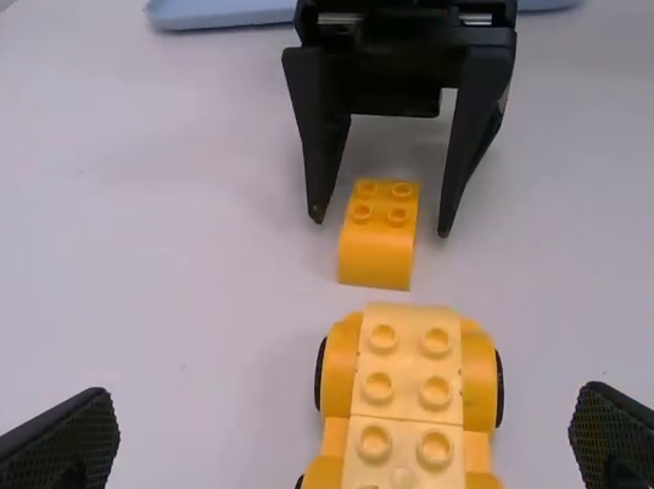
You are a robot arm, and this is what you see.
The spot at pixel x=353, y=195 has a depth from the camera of 8.7 inches.
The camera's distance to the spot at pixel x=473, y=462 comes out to 5.5 inches.
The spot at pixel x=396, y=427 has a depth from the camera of 5.3 inches.
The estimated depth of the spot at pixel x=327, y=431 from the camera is 6.0 inches.
